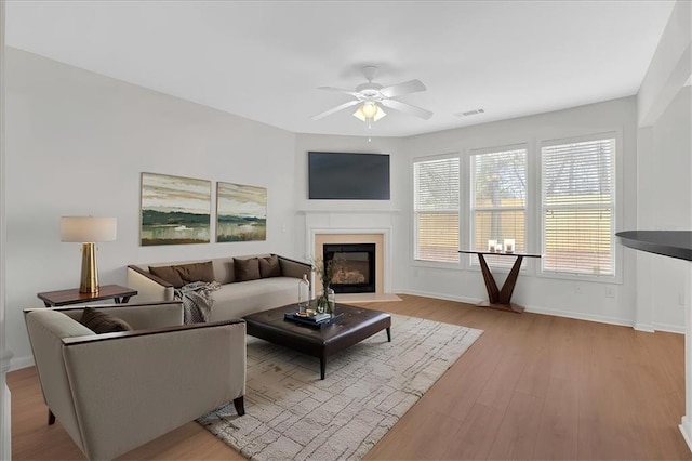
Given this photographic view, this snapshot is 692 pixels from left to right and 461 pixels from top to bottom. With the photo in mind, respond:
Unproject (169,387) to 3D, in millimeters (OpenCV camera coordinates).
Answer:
(-975, 868, 1903)

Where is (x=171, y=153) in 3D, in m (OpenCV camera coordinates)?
(-2.15, -0.95, 4.24)

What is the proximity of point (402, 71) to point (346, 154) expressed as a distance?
254cm

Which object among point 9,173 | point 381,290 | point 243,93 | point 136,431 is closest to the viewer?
point 136,431

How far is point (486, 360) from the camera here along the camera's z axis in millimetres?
3227

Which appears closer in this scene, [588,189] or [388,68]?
[388,68]

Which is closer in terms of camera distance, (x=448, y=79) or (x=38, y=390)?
(x=38, y=390)

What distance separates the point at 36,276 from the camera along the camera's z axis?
3.17 m

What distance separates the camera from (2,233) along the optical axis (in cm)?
102

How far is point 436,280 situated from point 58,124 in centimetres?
528

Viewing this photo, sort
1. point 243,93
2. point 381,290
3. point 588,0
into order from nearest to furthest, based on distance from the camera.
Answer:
point 588,0, point 243,93, point 381,290

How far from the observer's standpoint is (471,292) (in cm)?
545

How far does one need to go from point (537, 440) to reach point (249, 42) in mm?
3562

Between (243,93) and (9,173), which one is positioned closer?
(9,173)

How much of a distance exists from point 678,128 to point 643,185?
2.25ft

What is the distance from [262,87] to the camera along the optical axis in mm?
3900

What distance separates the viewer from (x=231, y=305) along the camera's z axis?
391cm

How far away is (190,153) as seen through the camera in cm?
445

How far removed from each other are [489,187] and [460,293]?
1.74 metres

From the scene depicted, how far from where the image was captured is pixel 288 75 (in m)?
3.57

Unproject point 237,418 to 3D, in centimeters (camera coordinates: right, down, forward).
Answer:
(-71, 123, 226)

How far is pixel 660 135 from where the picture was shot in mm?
3980

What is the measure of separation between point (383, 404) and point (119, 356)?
1.69 meters
